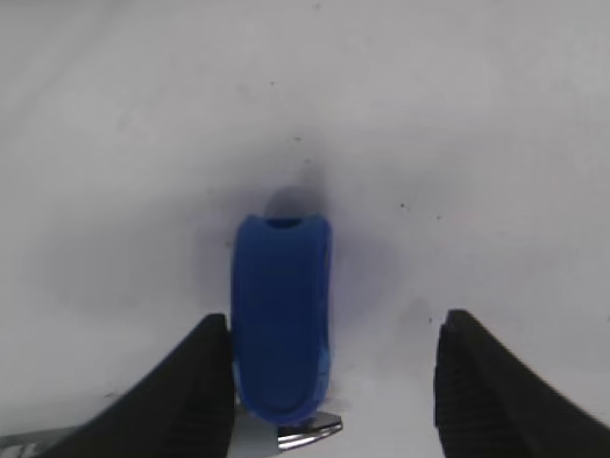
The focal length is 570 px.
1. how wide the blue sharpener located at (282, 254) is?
about 19 mm
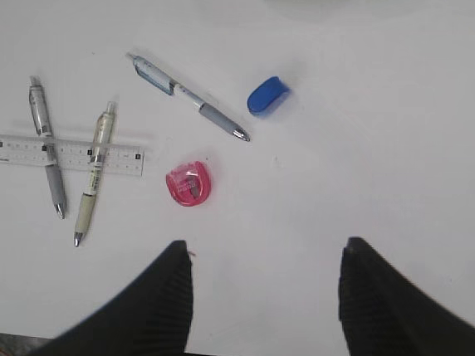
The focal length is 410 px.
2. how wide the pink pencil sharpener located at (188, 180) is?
about 39 mm
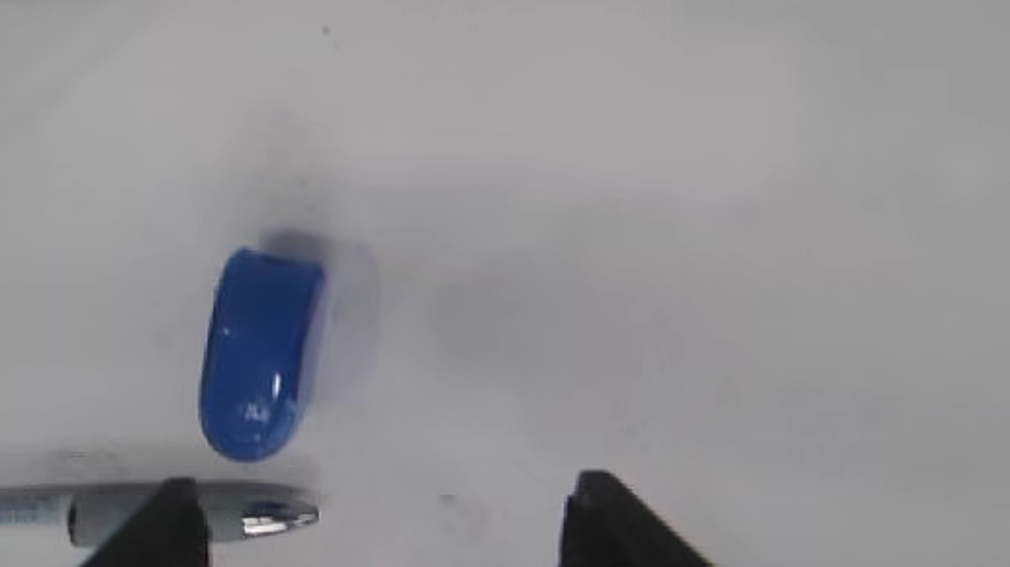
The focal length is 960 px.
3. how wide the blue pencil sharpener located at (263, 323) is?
about 21 mm
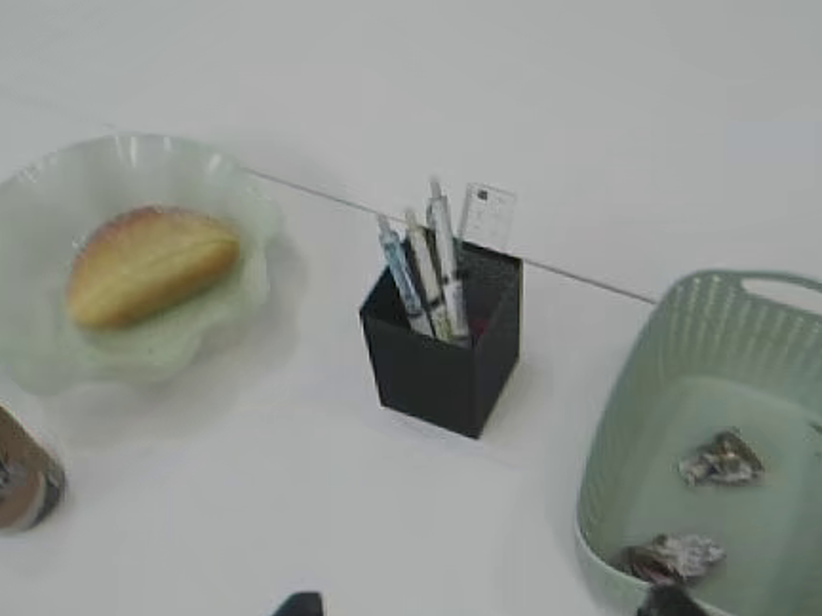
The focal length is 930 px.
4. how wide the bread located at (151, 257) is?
about 65 mm
